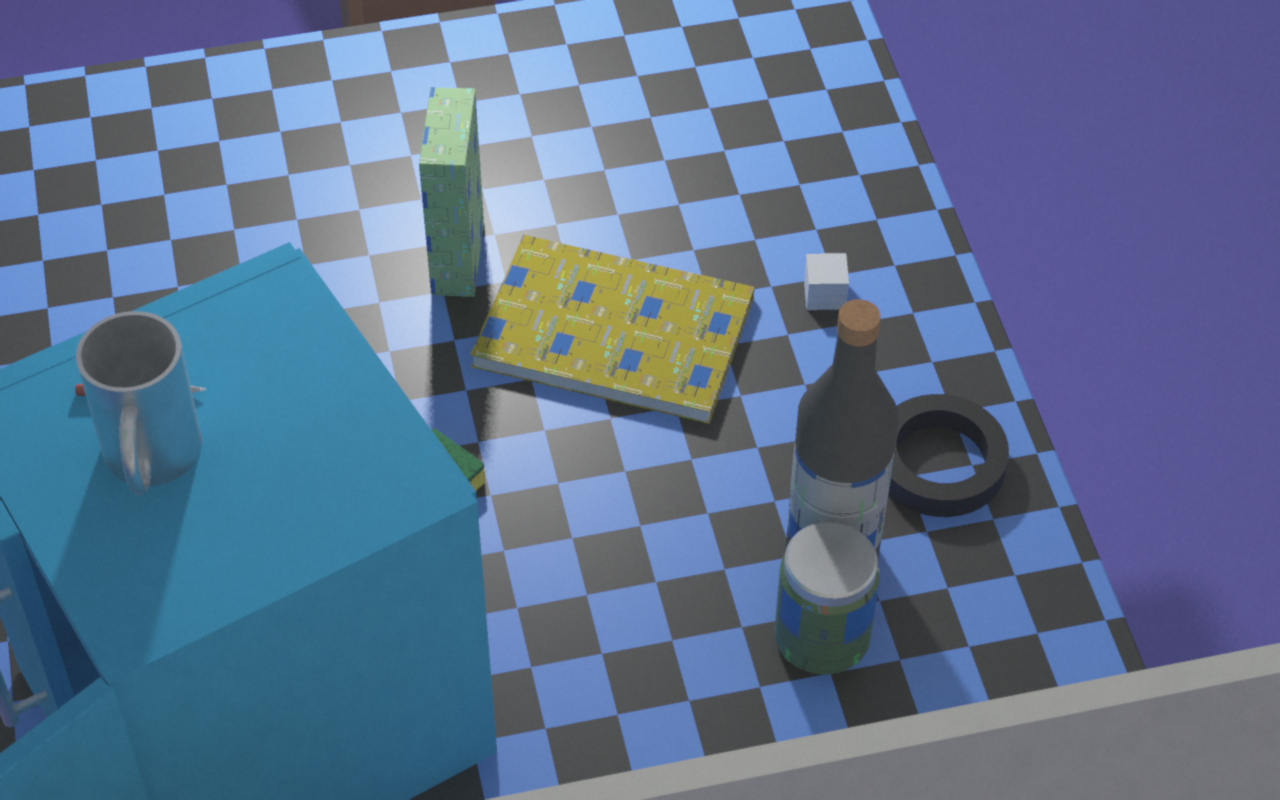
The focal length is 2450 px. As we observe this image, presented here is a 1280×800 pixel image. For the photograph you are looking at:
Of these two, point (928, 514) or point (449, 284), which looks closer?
point (928, 514)

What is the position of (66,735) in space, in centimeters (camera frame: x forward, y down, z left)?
(151.5, 20.8, 35.5)

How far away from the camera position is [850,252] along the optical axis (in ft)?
7.19

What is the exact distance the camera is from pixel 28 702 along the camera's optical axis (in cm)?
178.2

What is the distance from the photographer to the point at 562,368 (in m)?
2.08

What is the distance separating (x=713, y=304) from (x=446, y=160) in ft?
0.89

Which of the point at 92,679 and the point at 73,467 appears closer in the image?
the point at 73,467

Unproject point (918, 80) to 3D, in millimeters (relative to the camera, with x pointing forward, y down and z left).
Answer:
(3553, -464, -404)

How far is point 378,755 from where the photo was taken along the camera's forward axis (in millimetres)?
1775

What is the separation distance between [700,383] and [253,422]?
1.717ft

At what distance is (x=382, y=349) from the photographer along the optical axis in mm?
2118

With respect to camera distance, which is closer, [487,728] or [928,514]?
[487,728]

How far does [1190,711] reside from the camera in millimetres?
1509

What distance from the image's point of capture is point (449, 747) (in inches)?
71.86

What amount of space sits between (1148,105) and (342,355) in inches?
82.43

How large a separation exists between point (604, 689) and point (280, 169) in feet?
2.08

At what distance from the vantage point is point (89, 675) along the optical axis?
1.89 meters
